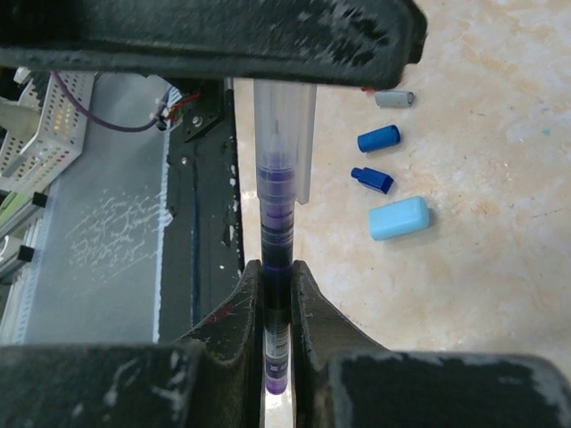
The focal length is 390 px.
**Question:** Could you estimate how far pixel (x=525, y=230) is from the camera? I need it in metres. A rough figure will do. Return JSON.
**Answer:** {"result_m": 0.22}

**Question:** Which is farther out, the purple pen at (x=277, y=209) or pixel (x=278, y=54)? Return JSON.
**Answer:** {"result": "purple pen at (x=277, y=209)"}

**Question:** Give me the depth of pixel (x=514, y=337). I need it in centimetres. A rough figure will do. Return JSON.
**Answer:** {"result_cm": 21}

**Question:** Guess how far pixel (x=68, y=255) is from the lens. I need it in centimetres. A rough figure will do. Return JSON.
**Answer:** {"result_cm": 61}

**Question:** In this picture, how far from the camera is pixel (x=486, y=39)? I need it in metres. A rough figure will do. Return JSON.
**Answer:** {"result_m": 0.29}

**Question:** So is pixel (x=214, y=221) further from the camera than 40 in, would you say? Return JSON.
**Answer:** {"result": false}

